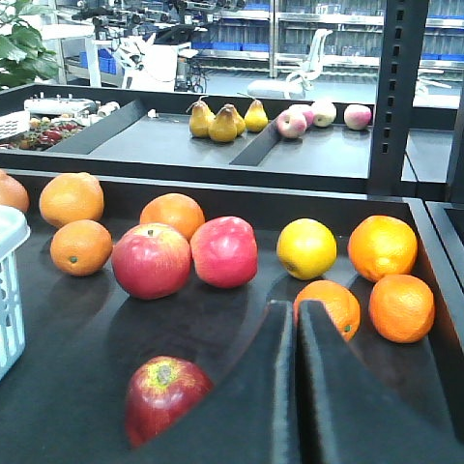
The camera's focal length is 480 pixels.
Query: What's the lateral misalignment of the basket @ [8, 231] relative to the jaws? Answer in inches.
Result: Something like 10.2 in left.
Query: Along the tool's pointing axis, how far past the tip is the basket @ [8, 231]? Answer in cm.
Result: The basket @ [8, 231]: 30.5 cm.
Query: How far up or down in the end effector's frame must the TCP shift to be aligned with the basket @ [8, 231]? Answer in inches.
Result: It's 3.9 in down.
